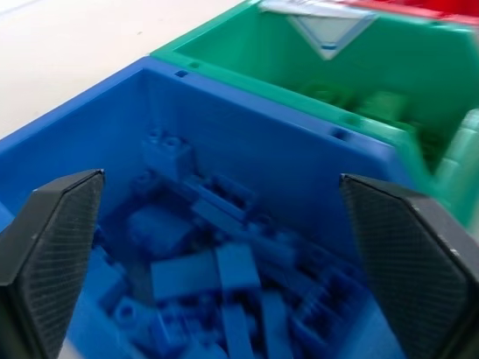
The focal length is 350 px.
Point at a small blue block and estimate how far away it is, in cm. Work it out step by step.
Pixel: (190, 275)
Edges: (152, 282), (217, 270)
Size in pixels = sqrt((217 - 152)^2 + (282 - 270)^2) = 66 px
Real size ≈ 3.2 cm
Distance = focal length * real size / size in pixels = 350 * 3.2 / 66 = 17.0 cm
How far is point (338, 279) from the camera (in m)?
0.162
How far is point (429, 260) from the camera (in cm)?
6.4
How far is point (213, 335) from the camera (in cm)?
14.6
